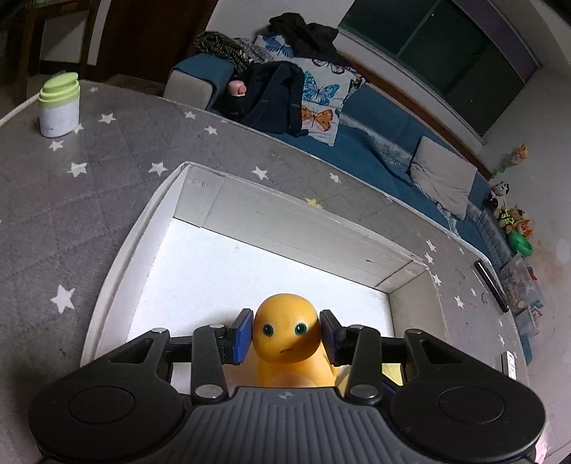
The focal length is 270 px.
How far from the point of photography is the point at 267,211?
23.0cm

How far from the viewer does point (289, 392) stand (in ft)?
0.202

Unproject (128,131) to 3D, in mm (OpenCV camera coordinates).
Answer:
(-215, -163, 286)

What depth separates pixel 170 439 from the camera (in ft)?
0.138

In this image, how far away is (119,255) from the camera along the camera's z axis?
0.409 ft

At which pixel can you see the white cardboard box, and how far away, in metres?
(286, 221), 0.239 metres

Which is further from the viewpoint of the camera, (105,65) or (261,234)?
(105,65)

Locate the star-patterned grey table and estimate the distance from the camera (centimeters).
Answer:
[71, 200], 19.6 centimeters

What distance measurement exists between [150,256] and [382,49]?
8.308 feet

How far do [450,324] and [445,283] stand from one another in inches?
3.55

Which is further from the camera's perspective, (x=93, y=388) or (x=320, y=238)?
(x=320, y=238)

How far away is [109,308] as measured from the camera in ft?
0.349

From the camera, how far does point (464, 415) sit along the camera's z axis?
0.043 meters

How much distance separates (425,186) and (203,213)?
1.835 m

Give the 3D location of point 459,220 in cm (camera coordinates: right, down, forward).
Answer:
(132.7, -23.7, 171.9)

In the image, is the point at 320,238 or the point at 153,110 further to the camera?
the point at 153,110

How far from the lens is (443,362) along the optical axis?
73 mm

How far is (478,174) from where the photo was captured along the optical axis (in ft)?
5.868

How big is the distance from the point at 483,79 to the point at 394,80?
1116 millimetres
